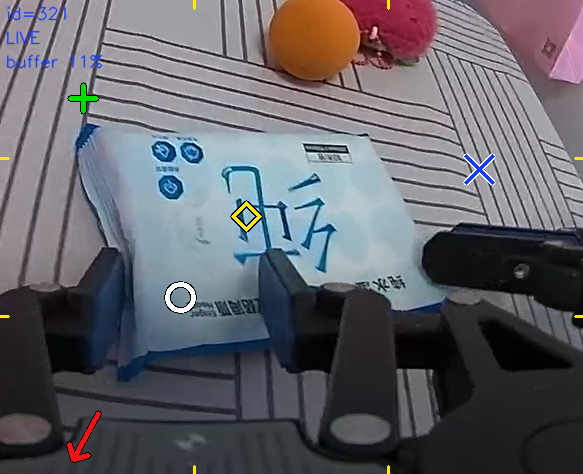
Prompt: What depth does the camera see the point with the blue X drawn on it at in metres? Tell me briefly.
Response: 0.285 m.

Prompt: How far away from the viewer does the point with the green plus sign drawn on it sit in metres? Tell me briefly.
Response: Approximately 0.204 m.

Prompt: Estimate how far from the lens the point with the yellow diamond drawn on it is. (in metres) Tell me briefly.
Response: Around 0.183 m.

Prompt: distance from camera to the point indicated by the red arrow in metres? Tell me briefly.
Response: Maybe 0.056 m.

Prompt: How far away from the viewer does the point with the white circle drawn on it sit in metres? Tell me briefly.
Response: Around 0.160 m.

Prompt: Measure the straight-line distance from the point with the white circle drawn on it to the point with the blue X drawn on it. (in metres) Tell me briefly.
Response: approx 0.184 m

